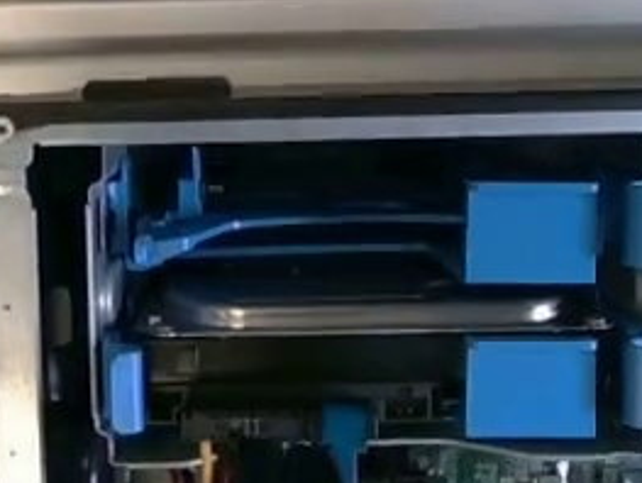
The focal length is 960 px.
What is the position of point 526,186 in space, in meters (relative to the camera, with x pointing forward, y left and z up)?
(0.198, -0.041, 0.011)

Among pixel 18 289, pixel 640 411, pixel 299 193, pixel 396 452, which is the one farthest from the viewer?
pixel 396 452

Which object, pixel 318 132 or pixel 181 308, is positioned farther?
pixel 181 308

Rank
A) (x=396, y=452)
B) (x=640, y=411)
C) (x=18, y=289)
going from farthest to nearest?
(x=396, y=452)
(x=640, y=411)
(x=18, y=289)

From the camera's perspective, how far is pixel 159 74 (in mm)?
346

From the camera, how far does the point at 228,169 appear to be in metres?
0.24

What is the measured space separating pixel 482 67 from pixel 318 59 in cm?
6.0

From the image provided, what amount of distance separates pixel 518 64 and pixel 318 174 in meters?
0.15

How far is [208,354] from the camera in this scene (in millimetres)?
204

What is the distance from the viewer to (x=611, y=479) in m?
0.36

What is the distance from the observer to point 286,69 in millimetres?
350

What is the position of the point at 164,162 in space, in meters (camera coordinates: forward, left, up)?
(0.230, 0.038, 0.019)

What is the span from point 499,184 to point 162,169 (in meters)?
0.08

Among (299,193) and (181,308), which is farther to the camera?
(299,193)

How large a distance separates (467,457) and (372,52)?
14.7cm

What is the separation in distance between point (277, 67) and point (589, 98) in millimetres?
180

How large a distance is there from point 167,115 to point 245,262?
0.06 m

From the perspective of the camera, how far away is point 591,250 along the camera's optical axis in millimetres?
203

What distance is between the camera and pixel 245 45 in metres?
0.35

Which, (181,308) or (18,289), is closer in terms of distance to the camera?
(18,289)

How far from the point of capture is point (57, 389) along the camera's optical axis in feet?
0.63

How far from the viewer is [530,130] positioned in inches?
7.26

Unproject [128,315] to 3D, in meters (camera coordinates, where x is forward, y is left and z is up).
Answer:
(0.213, 0.043, -0.016)
